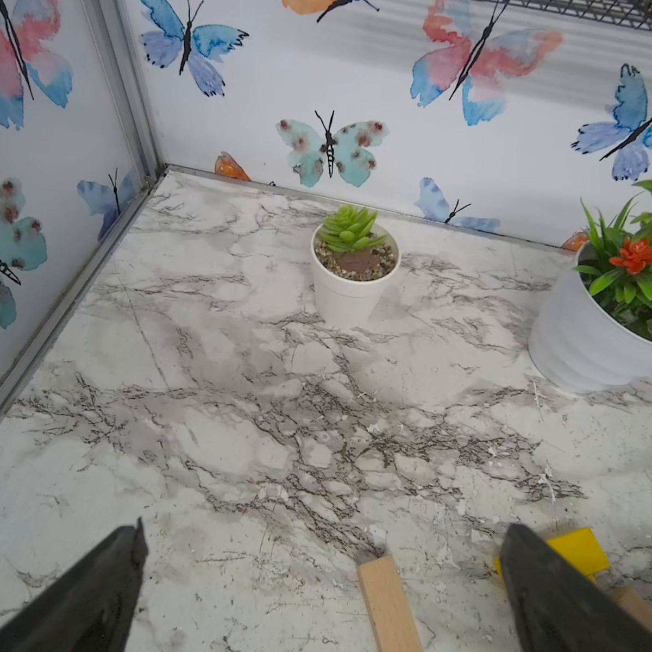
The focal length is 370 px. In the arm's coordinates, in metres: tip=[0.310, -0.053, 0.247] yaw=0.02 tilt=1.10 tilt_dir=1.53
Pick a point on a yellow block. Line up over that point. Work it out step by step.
Yellow block: pixel (579, 549)
Where the gripper would land: (277, 588)
Offset right in the image ≈ 0.251 m
Offset up in the image ≈ 0.026 m
Image right, in the arm's axes = (cos(yaw), sin(yaw)) = (cos(0.02), sin(0.02)) = (1.000, 0.020)
Image up, in the arm's axes = (-sin(yaw), cos(yaw)) = (-0.020, 1.000)
Move = offset right · image right + offset up · image up = 0.251 · (1.000, 0.020) + 0.026 · (-0.020, 1.000) = (0.250, 0.031) m
Goal = tip + move = (0.310, -0.053) + (0.250, 0.031) = (0.560, -0.022) m
Length of the move = √(0.250² + 0.031²) = 0.252 m
Lined up already (within 0.02 m)? 0.252 ≥ 0.02, so no
